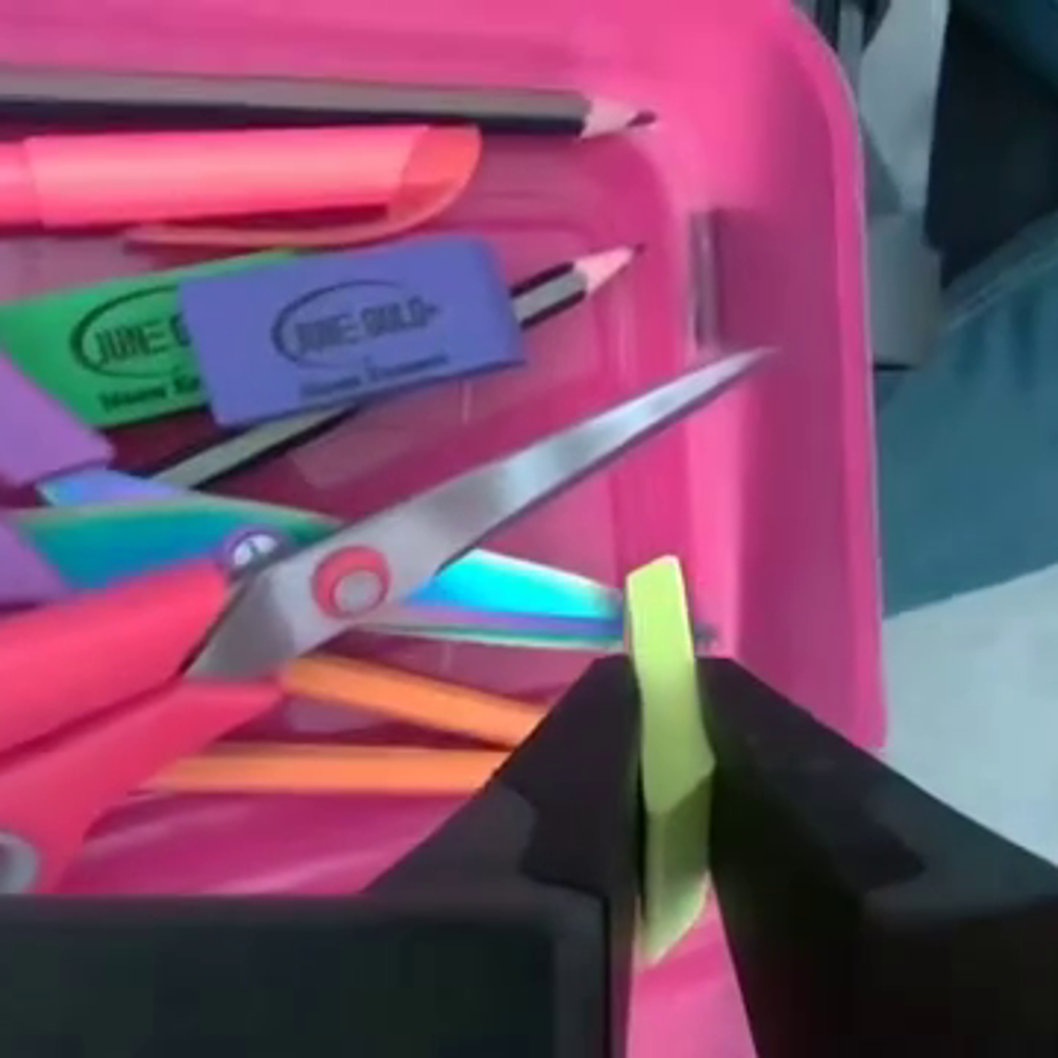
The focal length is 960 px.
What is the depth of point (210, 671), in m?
0.128
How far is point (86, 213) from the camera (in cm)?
12.9
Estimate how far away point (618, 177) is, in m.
0.171
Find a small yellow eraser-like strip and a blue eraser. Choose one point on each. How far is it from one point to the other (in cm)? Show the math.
Small yellow eraser-like strip: at (677, 753), depth ≈ 9.2 cm
Blue eraser: at (336, 327), depth ≈ 13.6 cm
Offset across the image ≈ 6.8 cm
Depth offset = 13.6 - 9.2 = 4.4 cm
Straight-line distance = √(offset across the image² + depth offset²) = √(6.8² + 4.4²) = 8.1 cm
